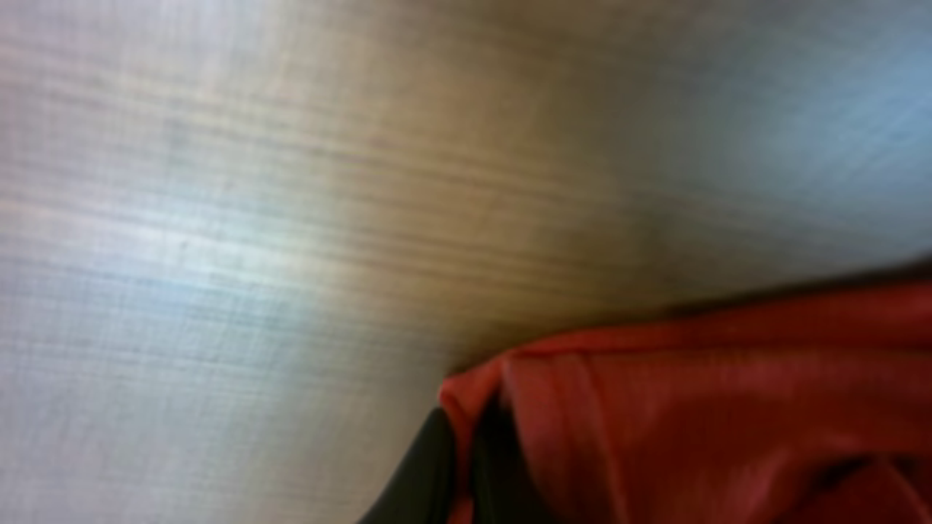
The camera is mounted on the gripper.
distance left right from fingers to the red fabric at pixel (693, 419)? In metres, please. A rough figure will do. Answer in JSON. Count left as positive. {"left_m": -0.05}
